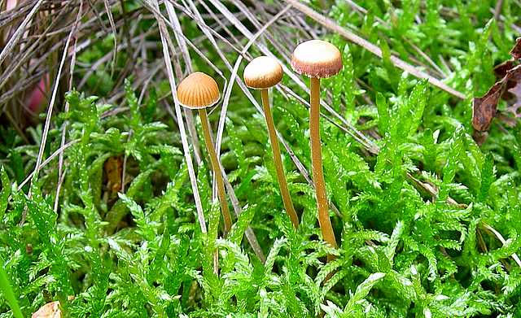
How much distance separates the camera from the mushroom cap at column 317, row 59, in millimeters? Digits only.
199

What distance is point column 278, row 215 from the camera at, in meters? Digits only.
0.25

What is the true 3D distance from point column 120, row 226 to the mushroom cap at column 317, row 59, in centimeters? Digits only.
10

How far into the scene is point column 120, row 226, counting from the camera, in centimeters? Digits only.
27

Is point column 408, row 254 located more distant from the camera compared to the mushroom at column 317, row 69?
Yes.

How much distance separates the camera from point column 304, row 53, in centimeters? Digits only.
20

